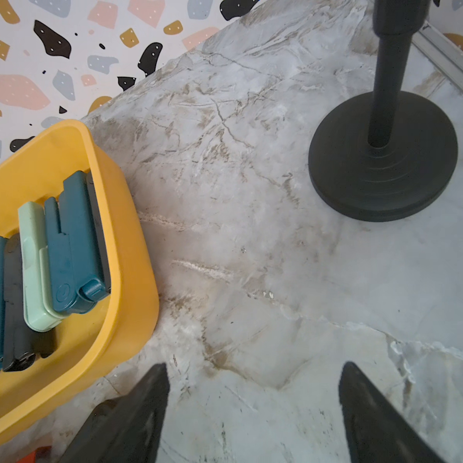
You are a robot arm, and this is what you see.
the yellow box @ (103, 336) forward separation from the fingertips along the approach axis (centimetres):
5.8
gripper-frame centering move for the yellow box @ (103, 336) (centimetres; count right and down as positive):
(-9.9, 4.5)
